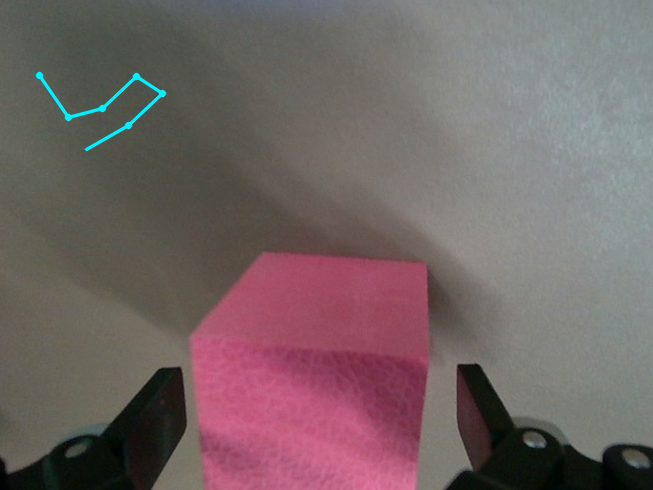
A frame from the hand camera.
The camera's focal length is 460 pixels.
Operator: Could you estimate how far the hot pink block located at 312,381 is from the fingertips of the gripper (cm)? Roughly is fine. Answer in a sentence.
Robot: I'd put it at 5 cm.
